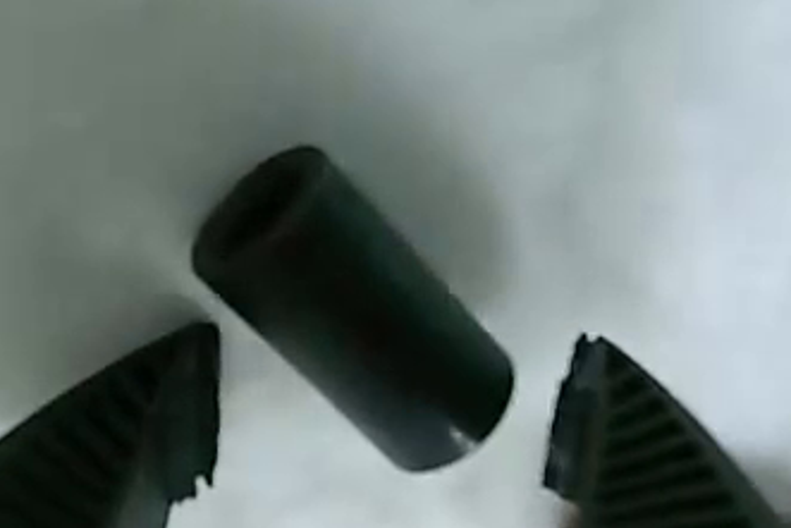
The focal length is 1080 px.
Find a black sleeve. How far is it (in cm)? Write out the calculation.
Position in the image: (352, 304)
Edge pixels: (232, 187), (484, 439)
Size in pixels = sqrt((484 - 232)^2 + (439 - 187)^2) = 356 px
True size ≈ 4.3 cm
Distance from the camera = focal length * true size / size in pixels = 1080 * 4.3 / 356 = 13.0 cm
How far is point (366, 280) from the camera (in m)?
0.124
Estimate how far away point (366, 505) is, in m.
0.151
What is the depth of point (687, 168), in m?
0.149
